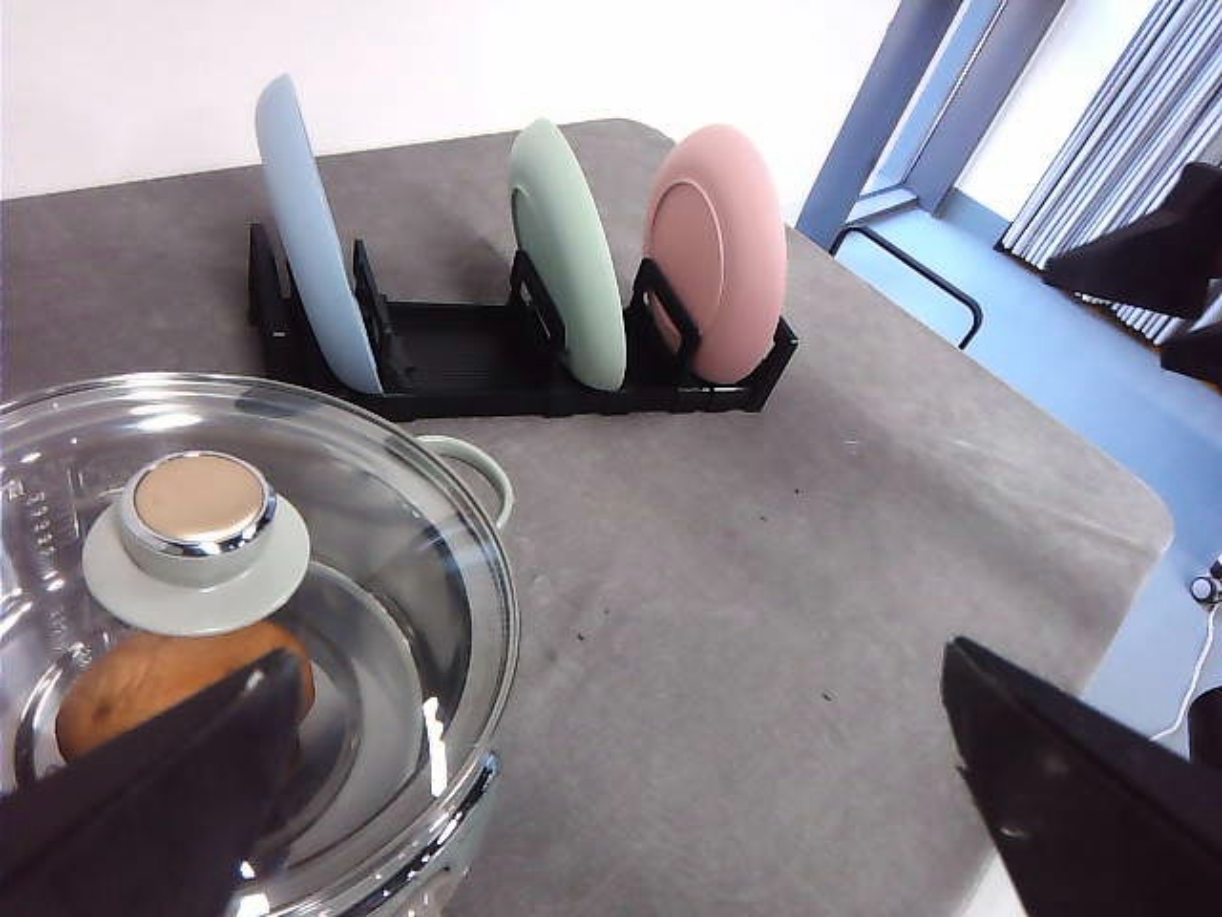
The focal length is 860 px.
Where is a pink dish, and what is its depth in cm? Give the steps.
Location: (715, 230)
Edge pixels: (677, 145), (766, 354)
Size in the image = √((766 − 677)² + (354 − 145)²) = 227 px
Actual size ≈ 17.2 cm
Depth = focal length × actual size ÷ size in the image = 860 × 17.2 ÷ 227 = 65.2 cm
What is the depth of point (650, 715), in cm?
50.9
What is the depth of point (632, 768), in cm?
48.2
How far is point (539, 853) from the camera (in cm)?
43.4
